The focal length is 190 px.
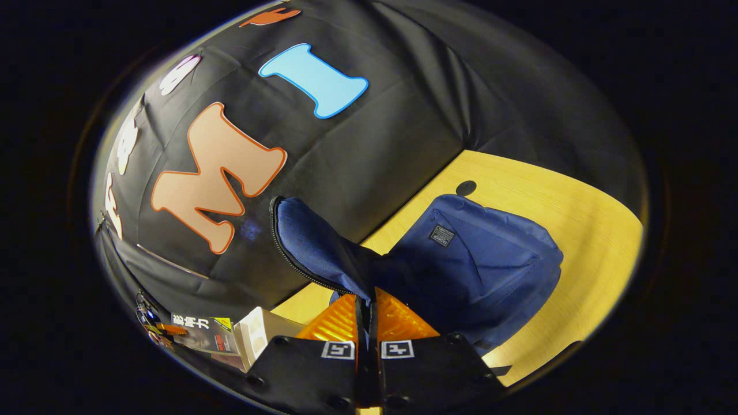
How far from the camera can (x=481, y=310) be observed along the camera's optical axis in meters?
0.172

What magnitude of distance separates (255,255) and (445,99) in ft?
2.403

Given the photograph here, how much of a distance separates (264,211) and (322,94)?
0.349 meters

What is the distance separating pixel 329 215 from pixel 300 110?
1.014 feet

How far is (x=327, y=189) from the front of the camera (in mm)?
436

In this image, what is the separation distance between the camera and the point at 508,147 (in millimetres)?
413

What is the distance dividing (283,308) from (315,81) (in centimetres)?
81.9

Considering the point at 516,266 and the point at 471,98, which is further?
the point at 471,98

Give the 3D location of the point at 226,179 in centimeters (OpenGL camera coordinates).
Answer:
(-33.4, 8.8, -32.8)

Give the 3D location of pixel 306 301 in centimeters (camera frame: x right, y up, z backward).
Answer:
(-20.5, -32.9, -51.2)

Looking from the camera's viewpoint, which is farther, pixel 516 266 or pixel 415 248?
pixel 415 248

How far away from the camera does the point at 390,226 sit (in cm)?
51.1

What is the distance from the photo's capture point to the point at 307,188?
1.372 feet

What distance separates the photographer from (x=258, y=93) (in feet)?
0.947

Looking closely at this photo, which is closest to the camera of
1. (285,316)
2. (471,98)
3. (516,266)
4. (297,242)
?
(297,242)

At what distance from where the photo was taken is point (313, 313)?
44.8 cm

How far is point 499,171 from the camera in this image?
1.148ft

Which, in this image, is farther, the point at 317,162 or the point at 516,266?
the point at 317,162

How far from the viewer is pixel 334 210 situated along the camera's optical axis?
0.468 metres

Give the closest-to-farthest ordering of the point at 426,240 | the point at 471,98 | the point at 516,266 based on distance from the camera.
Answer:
1. the point at 516,266
2. the point at 426,240
3. the point at 471,98

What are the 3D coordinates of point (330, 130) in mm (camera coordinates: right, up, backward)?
(-88, 213, -377)

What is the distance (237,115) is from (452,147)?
0.596m

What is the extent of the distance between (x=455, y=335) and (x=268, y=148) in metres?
0.454
